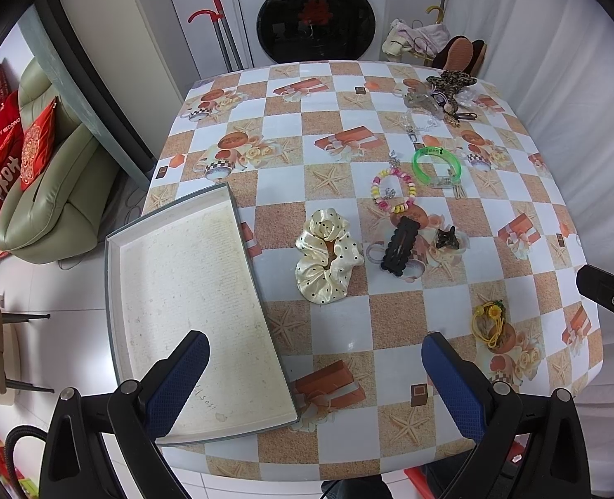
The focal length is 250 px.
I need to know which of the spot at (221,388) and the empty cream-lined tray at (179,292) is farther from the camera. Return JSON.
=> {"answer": "empty cream-lined tray at (179,292)"}
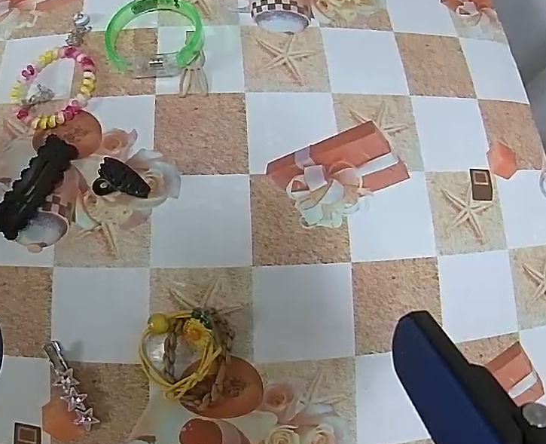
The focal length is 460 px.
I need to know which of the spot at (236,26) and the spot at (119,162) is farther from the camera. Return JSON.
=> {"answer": "spot at (236,26)"}
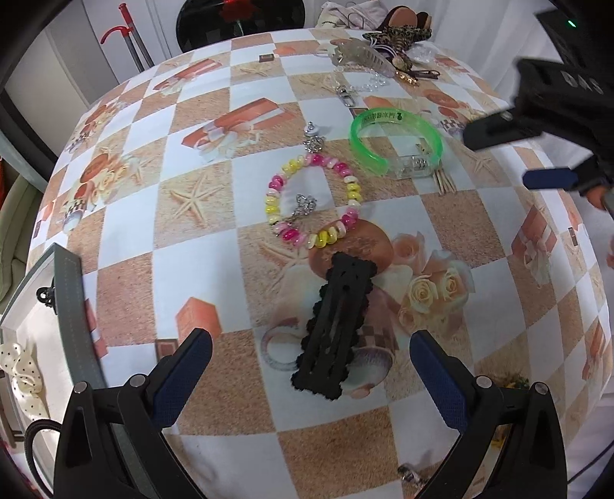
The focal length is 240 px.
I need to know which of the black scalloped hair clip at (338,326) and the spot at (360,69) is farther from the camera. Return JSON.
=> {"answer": "spot at (360,69)"}
